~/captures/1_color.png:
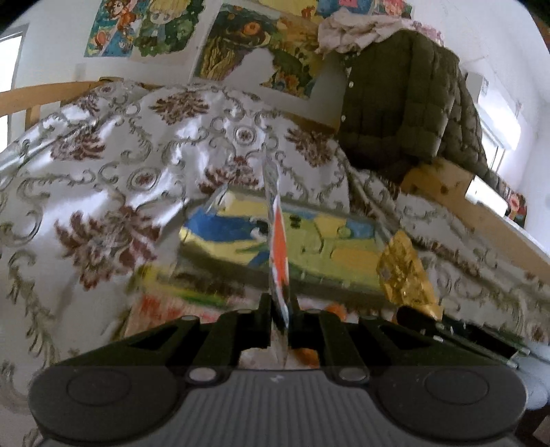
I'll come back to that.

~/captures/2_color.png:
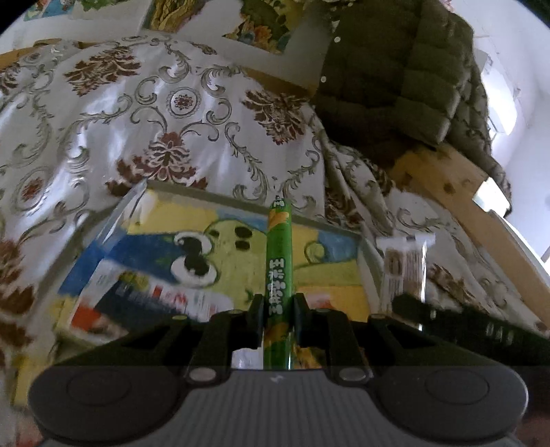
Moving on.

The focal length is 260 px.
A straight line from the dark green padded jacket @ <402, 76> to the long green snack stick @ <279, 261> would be 64.5 cm long.
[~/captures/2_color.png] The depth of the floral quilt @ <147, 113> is 36.0 cm.
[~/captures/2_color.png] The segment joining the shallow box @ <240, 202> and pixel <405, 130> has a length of 43.3 cm.
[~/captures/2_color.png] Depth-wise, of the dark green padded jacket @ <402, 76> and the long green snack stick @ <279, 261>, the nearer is the long green snack stick.
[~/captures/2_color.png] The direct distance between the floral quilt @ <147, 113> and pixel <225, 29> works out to 60.9 cm.
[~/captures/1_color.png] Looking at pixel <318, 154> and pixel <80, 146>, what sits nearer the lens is pixel <80, 146>.
